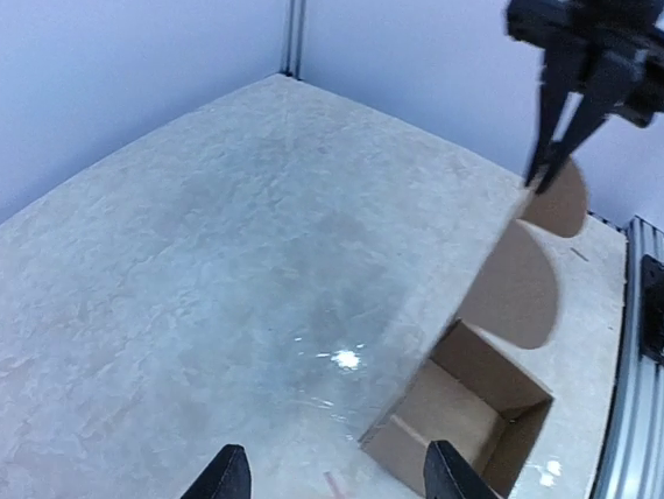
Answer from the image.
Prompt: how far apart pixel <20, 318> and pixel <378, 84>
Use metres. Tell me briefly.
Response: Around 0.692 metres, point to point.

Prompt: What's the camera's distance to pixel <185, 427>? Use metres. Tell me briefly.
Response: Its depth is about 0.293 metres.

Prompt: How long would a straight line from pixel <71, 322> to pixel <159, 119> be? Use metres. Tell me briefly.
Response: I get 0.384 metres.

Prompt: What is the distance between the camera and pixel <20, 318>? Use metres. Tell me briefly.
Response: About 0.330 metres from the camera.

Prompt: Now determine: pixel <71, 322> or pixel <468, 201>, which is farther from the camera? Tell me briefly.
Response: Pixel <468, 201> is the more distant one.

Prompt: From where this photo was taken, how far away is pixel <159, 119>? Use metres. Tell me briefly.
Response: 0.602 metres.

